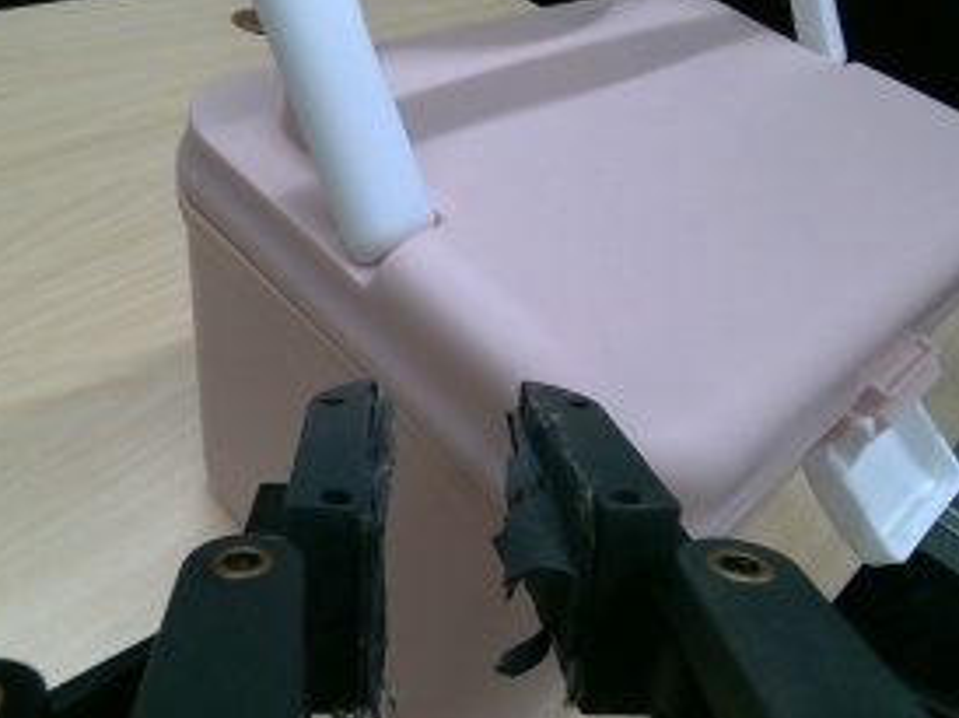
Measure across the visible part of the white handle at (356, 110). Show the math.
True size ≈ 1.8 cm
Endpoints: (301, 131), (389, 98)
Apparent size = √((389 - 301)² + (131 - 98)²) = 94 px
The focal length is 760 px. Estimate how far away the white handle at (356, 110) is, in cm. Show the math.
Depth = focal length × true size / apparent size = 760 × 1.8 / 94 = 14.6 cm
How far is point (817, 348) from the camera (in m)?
0.15
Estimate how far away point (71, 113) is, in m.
0.44
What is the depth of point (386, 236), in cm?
15.2
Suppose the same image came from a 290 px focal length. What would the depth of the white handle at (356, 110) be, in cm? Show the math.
Depth = focal length × true size / apparent size = 290 × 1.8 / 94 = 5.6 cm
